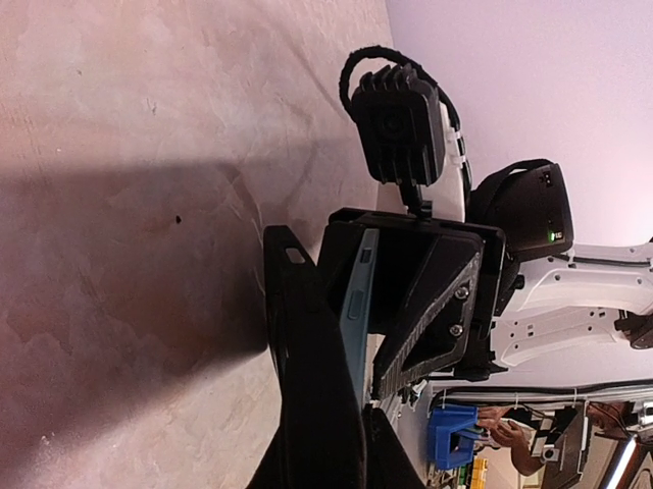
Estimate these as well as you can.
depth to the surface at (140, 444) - 11.1 cm
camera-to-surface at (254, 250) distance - 19.0 cm
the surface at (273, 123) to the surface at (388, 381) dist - 16.1 cm
